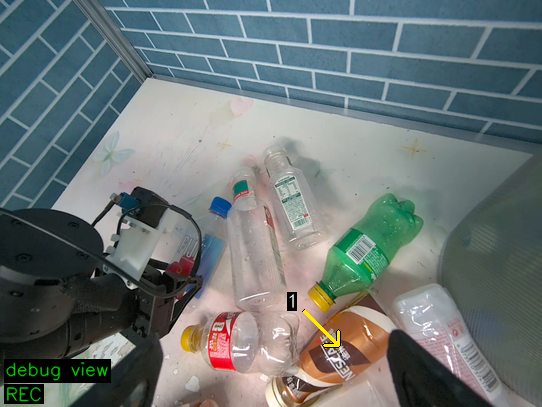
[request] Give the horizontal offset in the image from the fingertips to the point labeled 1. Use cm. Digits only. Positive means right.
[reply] 7.1
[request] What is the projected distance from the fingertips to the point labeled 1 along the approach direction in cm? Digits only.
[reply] 9.2
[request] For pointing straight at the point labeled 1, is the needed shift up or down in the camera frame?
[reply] down
